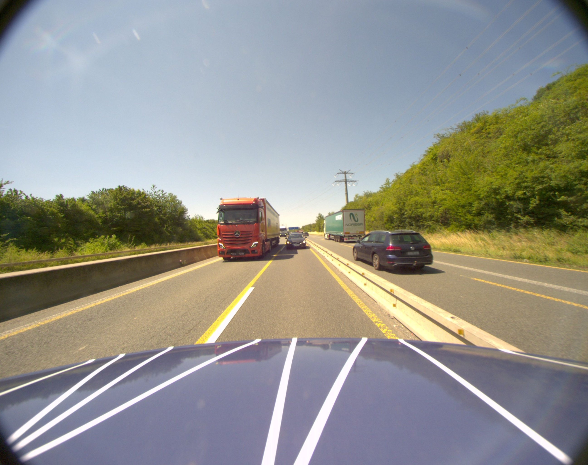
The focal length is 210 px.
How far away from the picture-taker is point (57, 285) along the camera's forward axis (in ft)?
17.5

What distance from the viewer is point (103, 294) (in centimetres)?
638

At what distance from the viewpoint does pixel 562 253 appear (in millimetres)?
8680

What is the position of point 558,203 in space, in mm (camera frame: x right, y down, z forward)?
(12395, -1462, 9708)

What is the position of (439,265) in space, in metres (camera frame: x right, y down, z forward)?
(3.33, 0.71, 4.77)

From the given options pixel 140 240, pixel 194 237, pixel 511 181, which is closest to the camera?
pixel 511 181

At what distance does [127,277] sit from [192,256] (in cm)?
483

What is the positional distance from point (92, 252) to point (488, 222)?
4108 centimetres

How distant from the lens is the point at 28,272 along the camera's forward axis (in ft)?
56.0

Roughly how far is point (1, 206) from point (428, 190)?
4489 centimetres

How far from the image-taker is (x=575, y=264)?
7274 millimetres

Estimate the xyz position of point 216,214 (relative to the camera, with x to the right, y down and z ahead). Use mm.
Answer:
(-4551, -1155, 11984)

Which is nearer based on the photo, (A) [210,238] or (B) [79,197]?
(B) [79,197]

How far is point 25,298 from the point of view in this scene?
15.4 ft

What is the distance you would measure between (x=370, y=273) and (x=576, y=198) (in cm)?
935

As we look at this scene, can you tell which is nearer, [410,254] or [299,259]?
[410,254]

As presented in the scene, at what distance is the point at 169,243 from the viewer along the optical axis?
47.2 metres

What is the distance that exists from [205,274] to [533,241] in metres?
16.3

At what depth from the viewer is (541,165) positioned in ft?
39.0

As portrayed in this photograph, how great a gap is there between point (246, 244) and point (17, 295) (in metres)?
7.78

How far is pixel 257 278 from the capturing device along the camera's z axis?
7619 mm

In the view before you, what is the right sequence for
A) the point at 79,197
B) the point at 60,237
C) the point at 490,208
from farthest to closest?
the point at 79,197, the point at 60,237, the point at 490,208

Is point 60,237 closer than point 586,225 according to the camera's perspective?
No
